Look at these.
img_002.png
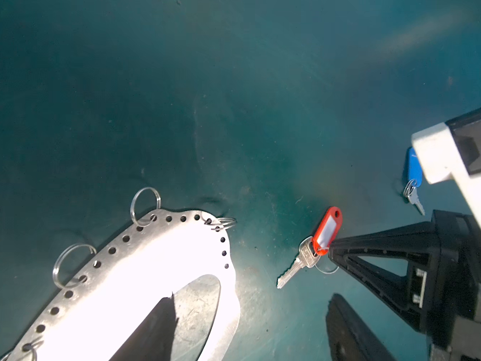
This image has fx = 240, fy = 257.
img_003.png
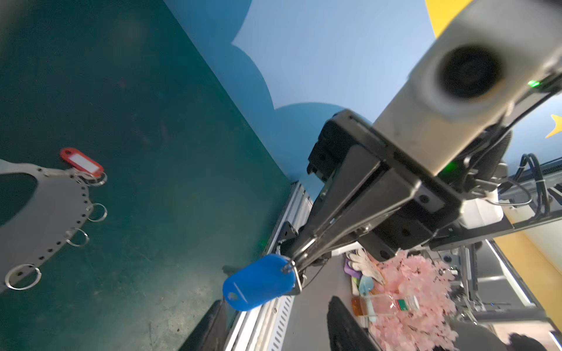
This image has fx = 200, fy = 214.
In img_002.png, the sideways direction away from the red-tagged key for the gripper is left.
